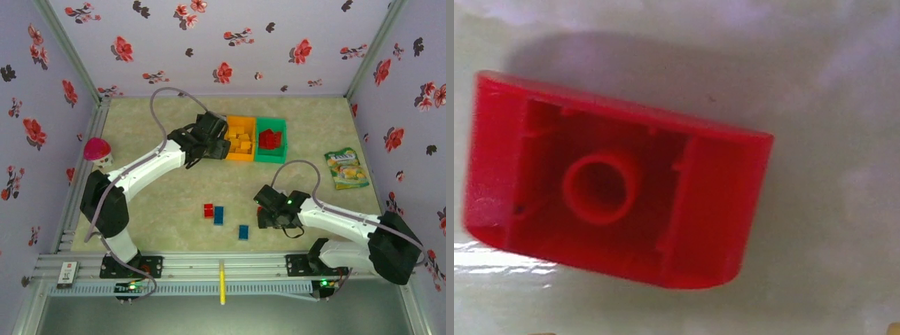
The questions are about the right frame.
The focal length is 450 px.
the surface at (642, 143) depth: 9.8 centimetres
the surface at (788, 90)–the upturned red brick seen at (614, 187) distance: 4.4 centimetres
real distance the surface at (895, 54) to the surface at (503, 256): 10.3 centimetres
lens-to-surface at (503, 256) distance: 11.3 centimetres
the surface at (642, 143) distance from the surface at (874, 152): 5.2 centimetres
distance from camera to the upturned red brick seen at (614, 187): 9.9 centimetres
